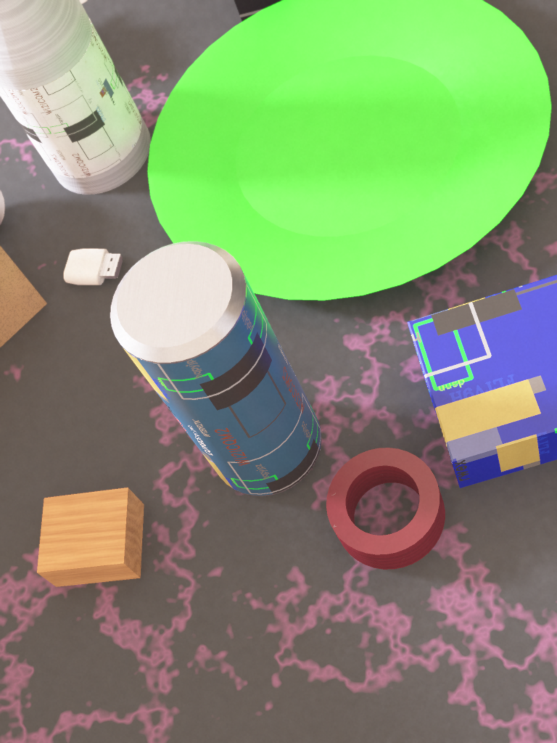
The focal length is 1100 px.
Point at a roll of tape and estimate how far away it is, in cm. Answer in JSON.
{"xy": [371, 476], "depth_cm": 48.5}
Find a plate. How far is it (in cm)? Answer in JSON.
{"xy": [350, 141], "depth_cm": 59.0}
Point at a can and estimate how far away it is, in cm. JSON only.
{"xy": [217, 366], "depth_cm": 40.5}
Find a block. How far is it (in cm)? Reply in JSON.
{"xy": [91, 538], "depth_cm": 49.5}
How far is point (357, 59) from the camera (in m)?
0.618
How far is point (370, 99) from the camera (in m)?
0.601
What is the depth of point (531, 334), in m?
0.478
